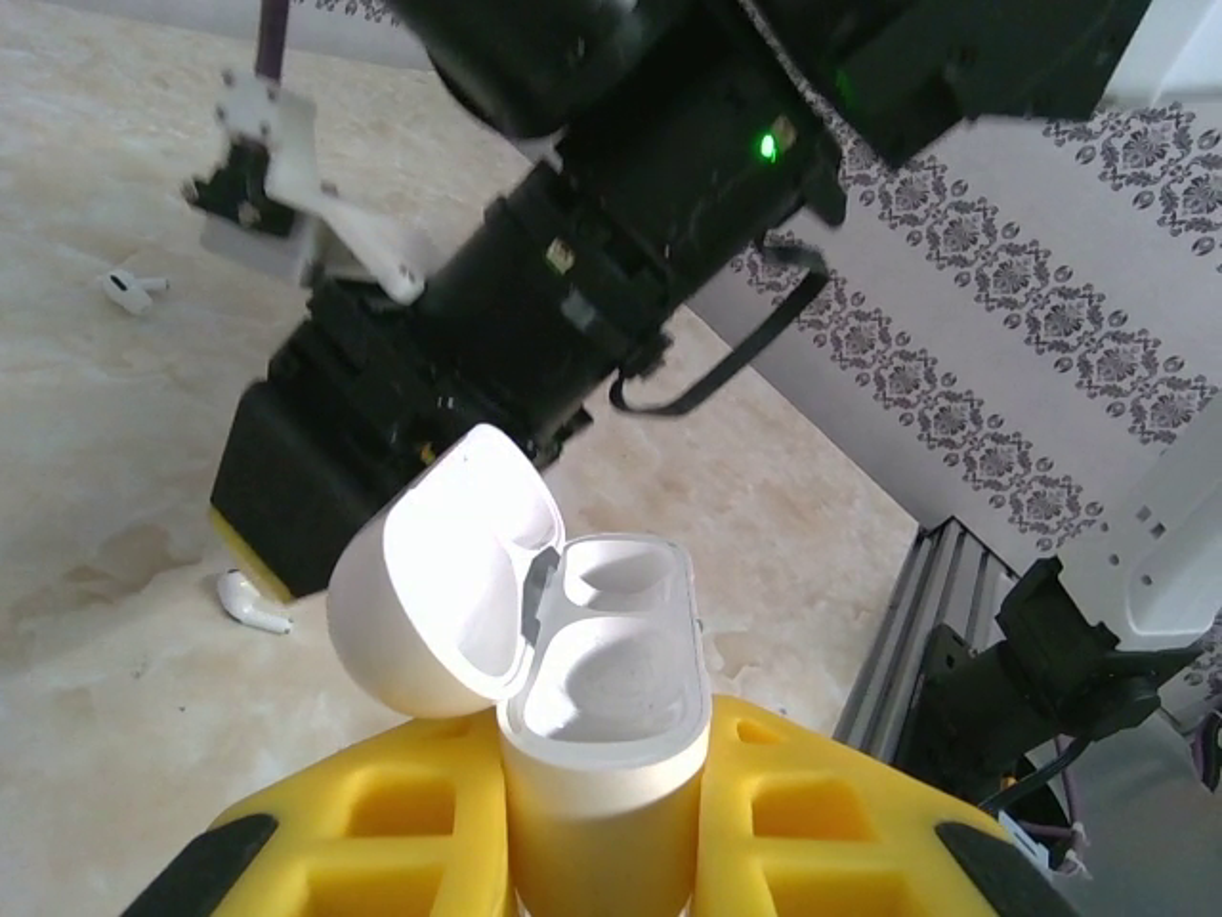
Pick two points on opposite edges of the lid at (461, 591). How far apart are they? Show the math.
Actual size ≈ 2.2 cm
Edge pixels: (386, 509), (522, 658)
Apparent size = √((522 - 386)² + (658 - 509)²) = 202 px
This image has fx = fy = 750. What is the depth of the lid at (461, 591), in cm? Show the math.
Depth = focal length × actual size / apparent size = 750 × 2.2 / 202 = 8.2 cm
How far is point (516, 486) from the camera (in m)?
0.111
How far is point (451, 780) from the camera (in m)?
0.069
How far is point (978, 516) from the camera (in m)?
0.755
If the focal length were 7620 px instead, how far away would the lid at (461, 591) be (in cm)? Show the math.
Depth = focal length × actual size / apparent size = 7620 × 2.2 / 202 = 83.0 cm
